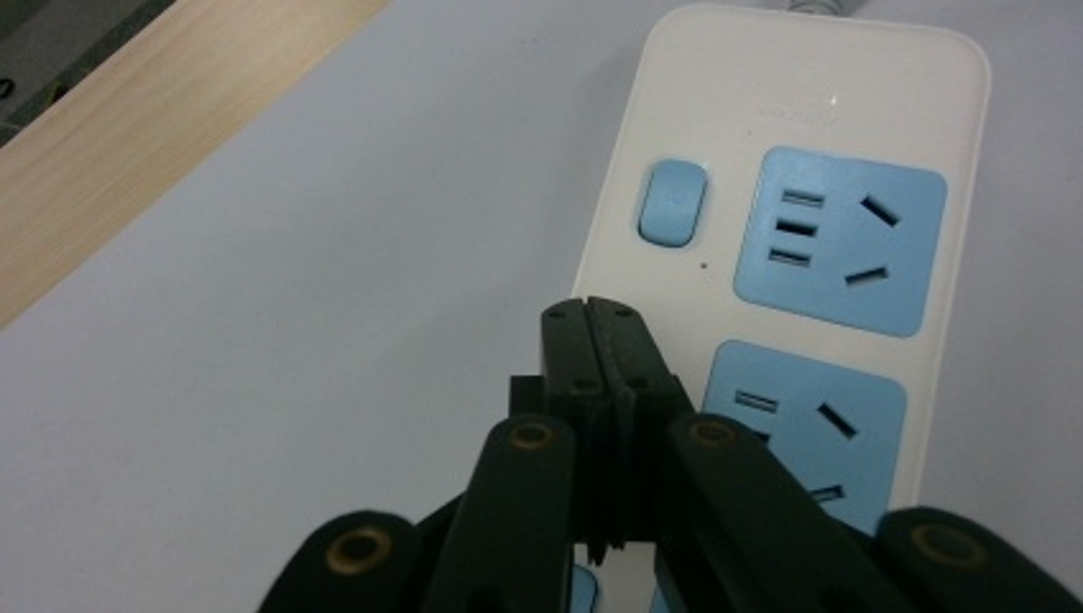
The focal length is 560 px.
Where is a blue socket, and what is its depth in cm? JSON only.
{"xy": [841, 241], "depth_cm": 10.9}
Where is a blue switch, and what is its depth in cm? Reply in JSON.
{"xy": [673, 203], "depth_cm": 11.7}
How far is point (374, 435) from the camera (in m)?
0.151
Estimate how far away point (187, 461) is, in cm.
15.9
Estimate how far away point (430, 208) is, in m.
0.164
